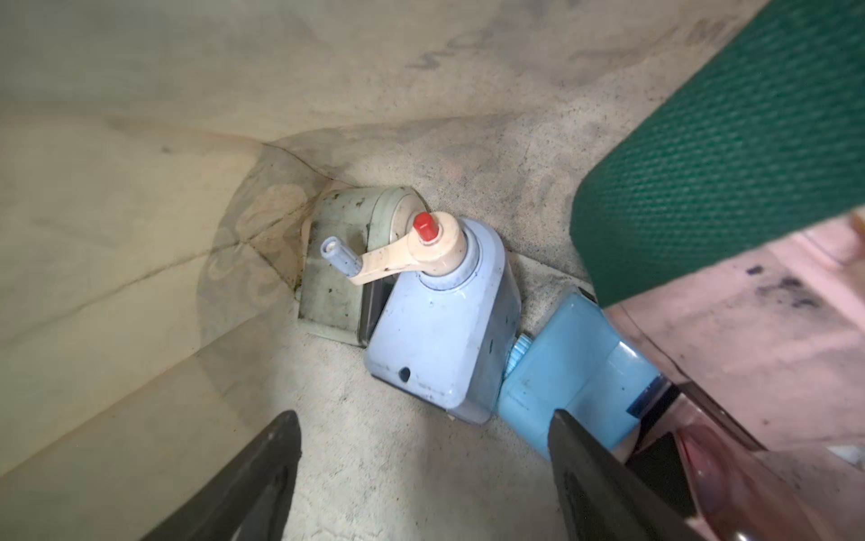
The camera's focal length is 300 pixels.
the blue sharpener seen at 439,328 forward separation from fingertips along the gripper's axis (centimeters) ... 4
